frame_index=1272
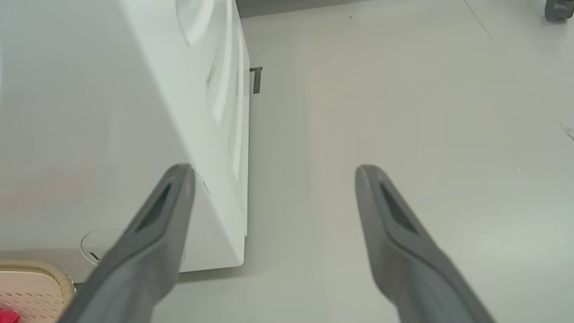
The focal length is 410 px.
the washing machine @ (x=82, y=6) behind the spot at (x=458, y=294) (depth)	5.7 in
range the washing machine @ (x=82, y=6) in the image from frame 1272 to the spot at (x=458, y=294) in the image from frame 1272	9.1 in
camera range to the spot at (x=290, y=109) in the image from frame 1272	26.5 in
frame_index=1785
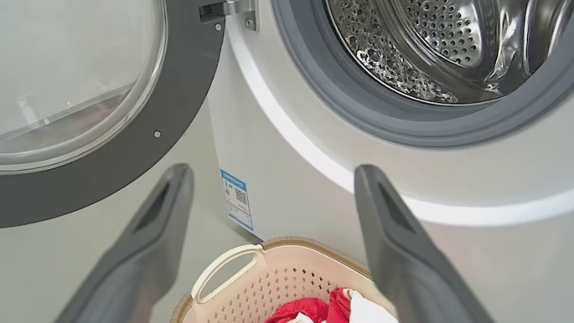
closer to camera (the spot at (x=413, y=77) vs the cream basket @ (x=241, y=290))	The cream basket @ (x=241, y=290)
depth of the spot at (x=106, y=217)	30.9 in
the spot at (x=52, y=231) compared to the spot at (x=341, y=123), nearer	The spot at (x=341, y=123)
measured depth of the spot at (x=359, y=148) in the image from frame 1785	18.6 in
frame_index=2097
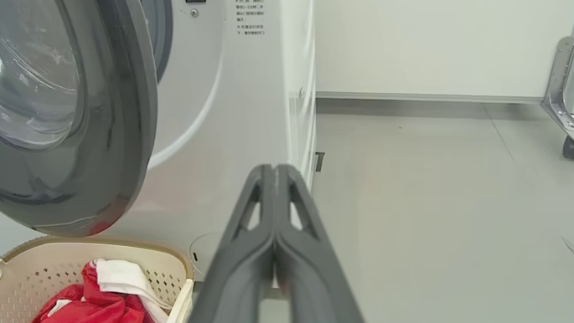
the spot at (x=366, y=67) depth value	40.5 in
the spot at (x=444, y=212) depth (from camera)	31.3 in
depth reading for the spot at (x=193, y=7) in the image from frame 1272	14.6 in
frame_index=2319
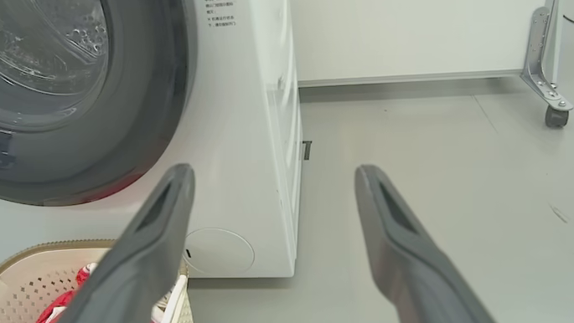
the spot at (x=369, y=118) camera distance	41.1 in
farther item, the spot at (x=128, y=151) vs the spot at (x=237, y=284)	The spot at (x=237, y=284)
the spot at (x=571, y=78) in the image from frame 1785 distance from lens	11.8 in
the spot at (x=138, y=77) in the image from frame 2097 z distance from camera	10.5 in
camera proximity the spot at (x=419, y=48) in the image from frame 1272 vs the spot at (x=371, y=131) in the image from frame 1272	The spot at (x=371, y=131) in the image from frame 1272
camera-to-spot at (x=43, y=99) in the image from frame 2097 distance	19.2 in
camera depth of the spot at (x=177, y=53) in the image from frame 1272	12.0 in
